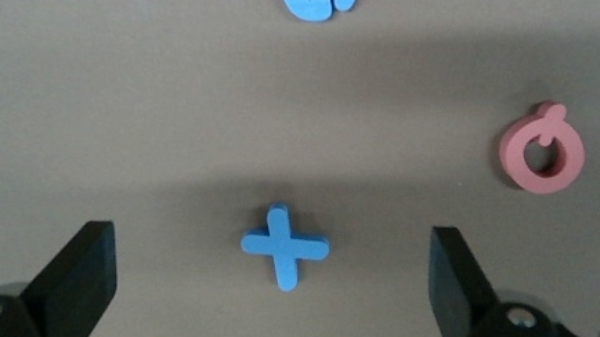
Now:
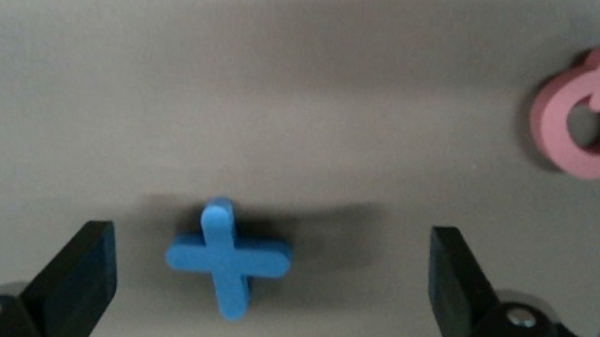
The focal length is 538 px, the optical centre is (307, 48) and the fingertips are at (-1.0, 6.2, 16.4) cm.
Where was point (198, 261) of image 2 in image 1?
[263, 247]
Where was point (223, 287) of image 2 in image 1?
[281, 266]
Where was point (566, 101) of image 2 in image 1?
[522, 139]
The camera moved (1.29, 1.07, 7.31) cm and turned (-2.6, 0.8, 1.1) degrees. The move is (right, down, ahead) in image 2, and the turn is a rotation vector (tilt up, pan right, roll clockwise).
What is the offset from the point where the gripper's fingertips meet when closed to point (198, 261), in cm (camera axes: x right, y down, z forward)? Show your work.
Same point in image 1: (263, 247)
Lens distortion: small
Corrected for the turn = (263, 247) rotated by (2.6, -0.8, -1.1) degrees = (260, 221)
Disparity in x = 260 - 198 = 62 px
Pixels from centre = 260 - 307 = -47 px
Depth = (focal length · move right - pixels from centre · move ahead) / disparity = (538 · 1.29 - (-47) · 7.31) / 62 = (694.02 - (-343.57)) / 62 = 1037.59 / 62 = 16.7 cm
Right of the camera = (x - centre x) · depth / focal length = (198 - 307) · 16.7 / 538 = -3.4 cm
Down from the camera = (y - centre y) · depth / focal length = (261 - 48) · 16.7 / 538 = 6.6 cm
From the fingertips = (right, down, depth) - fingertips = (-3.4, 6.6, 16.7) - (-1.0, 6.2, 16.4) = (-2.4, 0.4, 0.3) cm
Between the fingers? maybe
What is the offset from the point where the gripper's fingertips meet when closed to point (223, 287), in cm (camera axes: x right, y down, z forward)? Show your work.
Same point in image 1: (281, 266)
Lens distortion: small
Corrected for the turn = (281, 266) rotated by (2.6, -0.8, -1.1) degrees = (278, 239)
Disparity in x = 278 - 223 = 55 px
Pixels from centre = 278 - 307 = -29 px
Depth = (focal length · move right - pixels from centre · move ahead) / disparity = (538 · 1.29 - (-29) · 7.31) / 55 = (694.02 - (-211.99)) / 55 = 906.01 / 55 = 16.5 cm
Right of the camera = (x - centre x) · depth / focal length = (223 - 307) · 16.5 / 538 = -2.6 cm
Down from the camera = (y - centre y) · depth / focal length = (287 - 48) · 16.5 / 538 = 7.3 cm
From the fingertips = (right, down, depth) - fingertips = (-2.6, 7.3, 16.5) - (-1.0, 6.2, 16.4) = (-1.6, 1.1, 0.1) cm
Between the fingers? maybe
